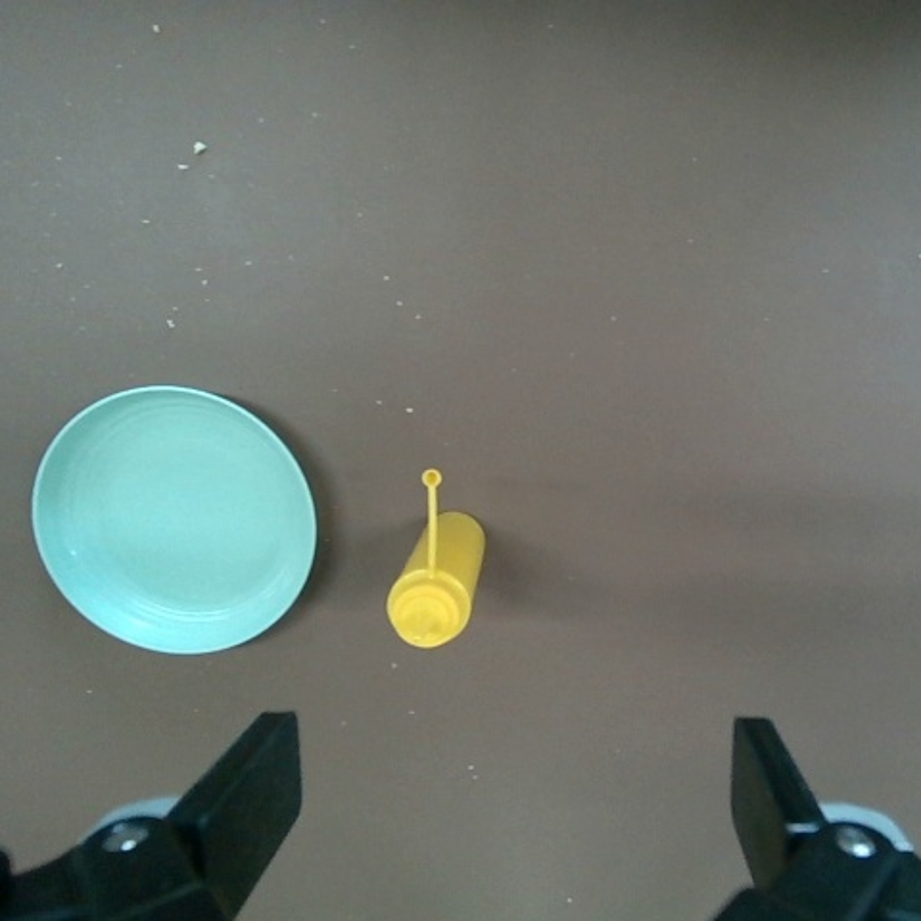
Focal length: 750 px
1. In the real world, how wide is the mint-green plate? [cm] No need to be exact. Reply in plain English.
About 20 cm.
2. Report the depth value at the yellow squeeze bottle. [cm] No need to be exact. Reply in plain English.
The camera is 42 cm from the yellow squeeze bottle.
